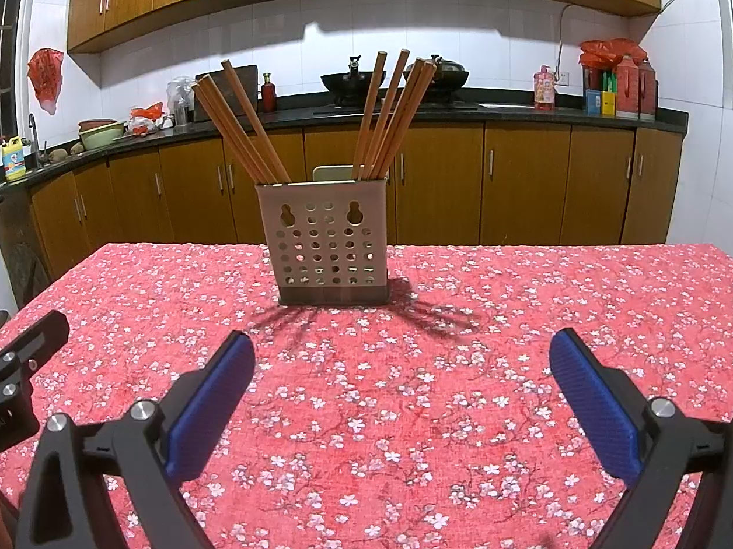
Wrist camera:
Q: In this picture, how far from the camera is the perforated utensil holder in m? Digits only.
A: 0.358
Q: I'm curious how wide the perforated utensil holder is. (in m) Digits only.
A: 0.128
